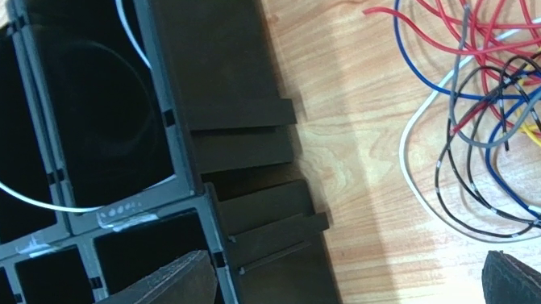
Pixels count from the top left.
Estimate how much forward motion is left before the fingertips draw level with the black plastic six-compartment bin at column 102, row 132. 0.148 m.
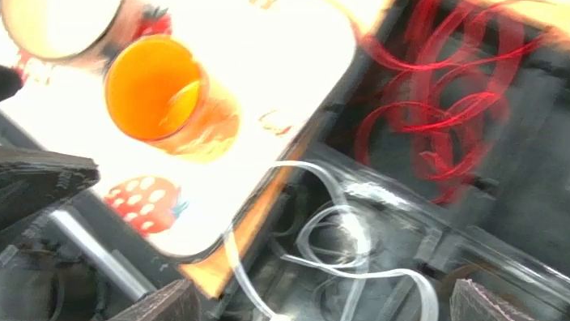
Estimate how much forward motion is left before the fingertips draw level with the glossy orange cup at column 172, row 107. 0.315 m.
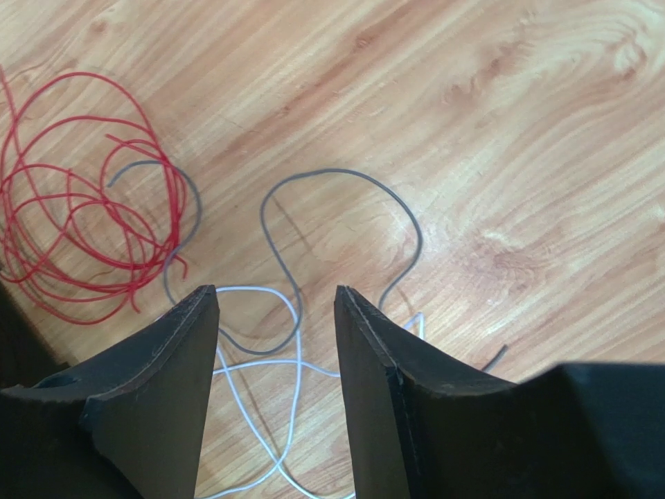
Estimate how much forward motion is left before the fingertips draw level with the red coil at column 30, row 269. 0.095 m.
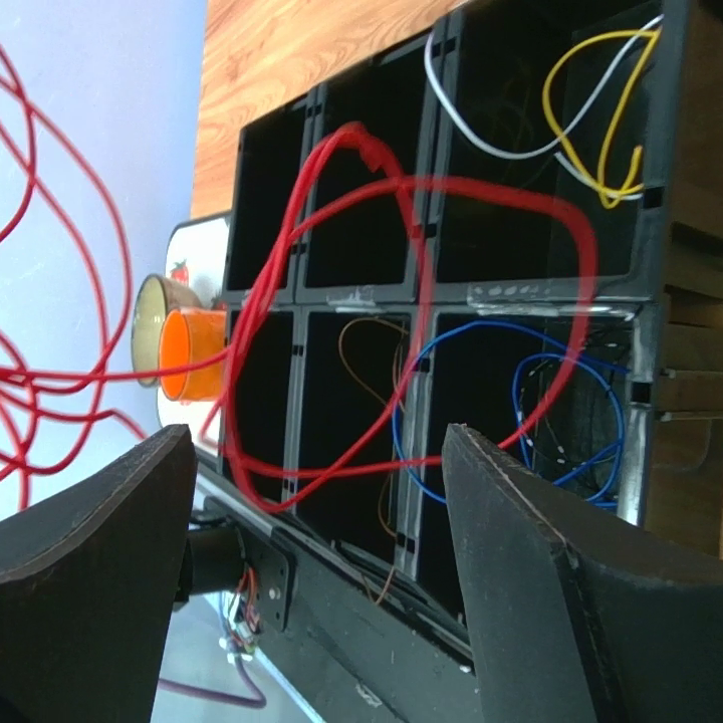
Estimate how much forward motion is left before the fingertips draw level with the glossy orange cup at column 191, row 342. 0.290 m.
